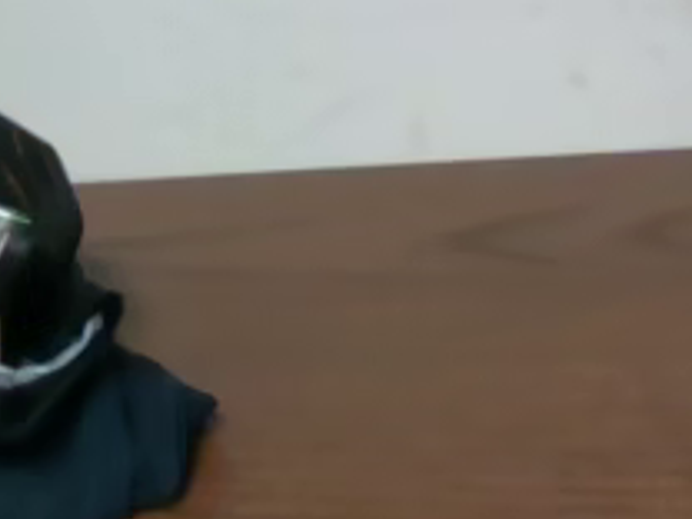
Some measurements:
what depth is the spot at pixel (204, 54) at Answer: That's 612 mm.
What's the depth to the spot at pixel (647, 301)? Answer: Estimated at 468 mm.
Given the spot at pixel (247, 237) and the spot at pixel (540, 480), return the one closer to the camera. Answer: Pretty sure it's the spot at pixel (540, 480).
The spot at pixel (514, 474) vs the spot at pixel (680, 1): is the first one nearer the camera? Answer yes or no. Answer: Yes
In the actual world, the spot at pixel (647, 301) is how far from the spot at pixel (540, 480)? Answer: Approximately 129 mm.
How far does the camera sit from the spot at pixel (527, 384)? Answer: Its depth is about 424 mm.
